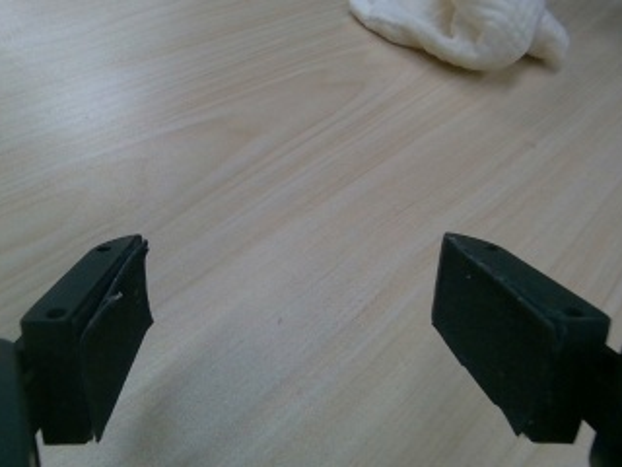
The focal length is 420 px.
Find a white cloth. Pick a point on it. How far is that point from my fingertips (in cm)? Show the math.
Where the fingertips would meet: pixel (286, 261), depth ~ 11.4 cm
White cloth: pixel (467, 30), depth ~ 24.9 cm
Forward = object depth - fingertip depth = 24.9 - 11.4 = 13.5 cm
Right of the fingertips ~ 11.9 cm
Down from the fingertips ~ -12.9 cm
Straight-line distance = sqrt(forward**2 + right**2 + down**2) = sqrt(13.5**2 + 11.9**2 + (-12.9)**2) = 22.1 cm
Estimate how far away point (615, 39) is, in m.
0.31
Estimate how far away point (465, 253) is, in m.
0.09
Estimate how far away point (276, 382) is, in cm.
13.5
